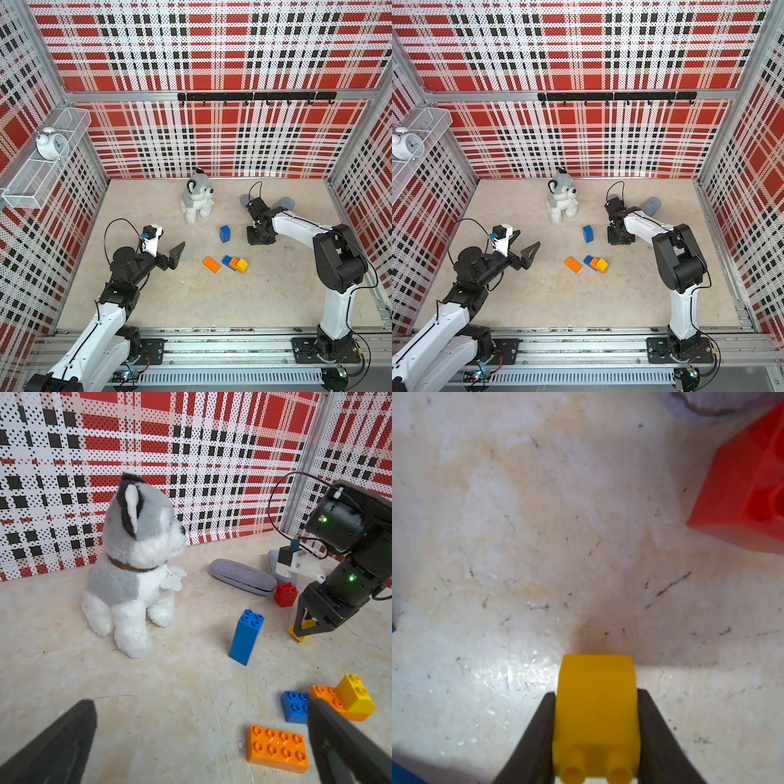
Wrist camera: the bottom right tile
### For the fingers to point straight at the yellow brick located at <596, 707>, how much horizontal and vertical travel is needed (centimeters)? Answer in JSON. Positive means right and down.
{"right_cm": 0.1, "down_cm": -1.3}

